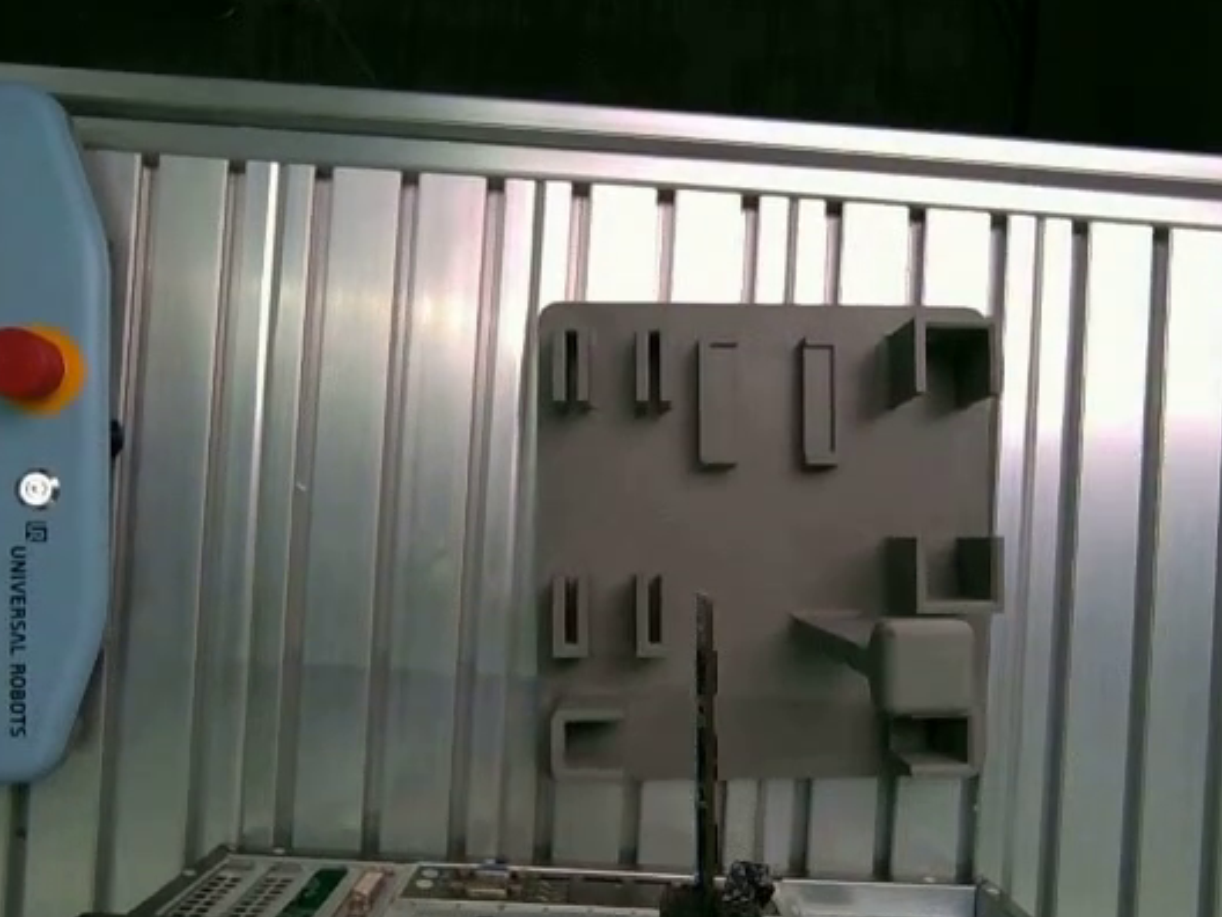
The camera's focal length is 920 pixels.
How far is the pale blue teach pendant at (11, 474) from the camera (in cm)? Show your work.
True size ≈ 29.1 cm
Edges: (11, 86), (11, 781)
Size in the image = 781 - 86 = 695 px
Distance from the camera = focal length * true size / size in the image = 920 * 29.1 / 695 = 38.5 cm
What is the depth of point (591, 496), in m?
0.417
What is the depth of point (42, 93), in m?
0.384
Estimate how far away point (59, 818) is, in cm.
41.0
